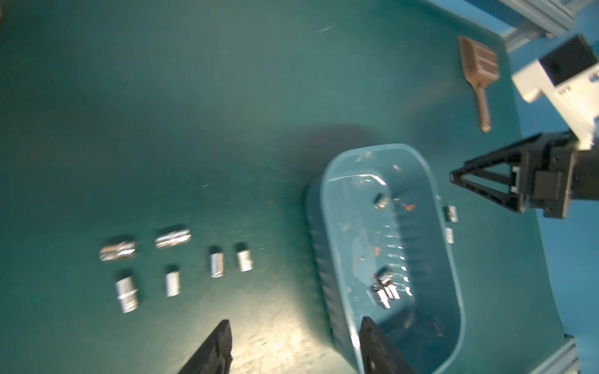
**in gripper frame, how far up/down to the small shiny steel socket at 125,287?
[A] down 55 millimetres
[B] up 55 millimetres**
A

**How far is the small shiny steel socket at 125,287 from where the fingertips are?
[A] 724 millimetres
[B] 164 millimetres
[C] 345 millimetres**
B

